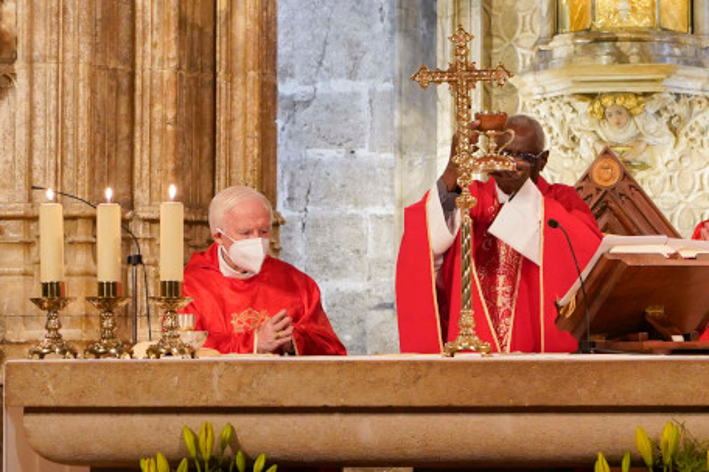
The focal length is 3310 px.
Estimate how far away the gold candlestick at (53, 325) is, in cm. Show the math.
Edges: (52, 281), (53, 356)
Physical span ≈ 20.1 cm
Apparent span = sqrt((53 - 52)^2 + (356 - 281)^2) = 75 px
Distance from the camera = focal length * physical span / apparent span = 3310 * 20.1 / 75 = 887.1 cm
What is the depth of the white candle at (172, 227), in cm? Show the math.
Edges: (171, 184), (171, 281)
Physical span ≈ 25.6 cm
Apparent span = 281 - 184 = 97 px
Distance from the camera = focal length * physical span / apparent span = 3310 * 25.6 / 97 = 873.6 cm
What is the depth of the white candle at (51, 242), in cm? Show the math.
Edges: (51, 189), (50, 283)
Physical span ≈ 25.2 cm
Apparent span = sqrt((51 - 50)^2 + (283 - 189)^2) = 94 px
Distance from the camera = focal length * physical span / apparent span = 3310 * 25.2 / 94 = 887.4 cm
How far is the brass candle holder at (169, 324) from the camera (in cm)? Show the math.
Edges: (170, 280), (171, 357)
Physical span ≈ 20.0 cm
Apparent span = sqrt((171 - 170)^2 + (357 - 280)^2) = 77 px
Distance from the camera = focal length * physical span / apparent span = 3310 * 20.0 / 77 = 859.7 cm
